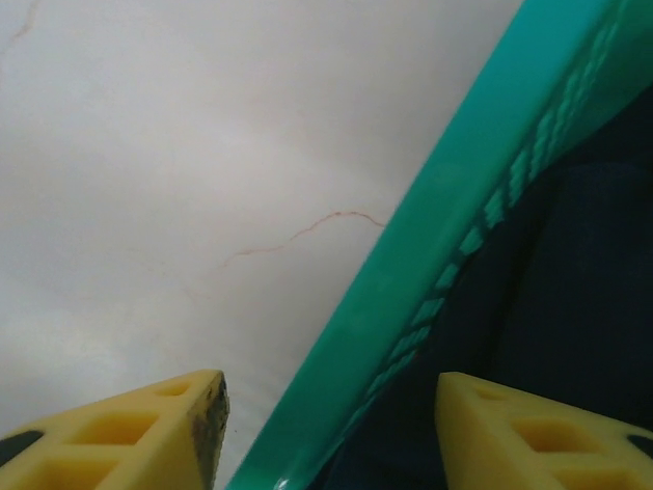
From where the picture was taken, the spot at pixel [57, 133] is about 228 mm away.
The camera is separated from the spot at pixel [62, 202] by 228 mm.
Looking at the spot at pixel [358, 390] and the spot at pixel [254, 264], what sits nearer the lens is the spot at pixel [358, 390].
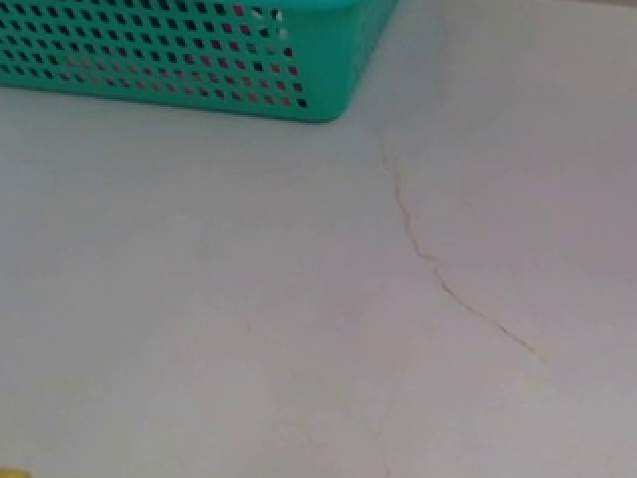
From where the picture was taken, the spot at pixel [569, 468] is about 309 mm away.
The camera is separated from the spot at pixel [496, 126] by 464 mm.
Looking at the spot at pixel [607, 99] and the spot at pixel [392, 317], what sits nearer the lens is the spot at pixel [392, 317].
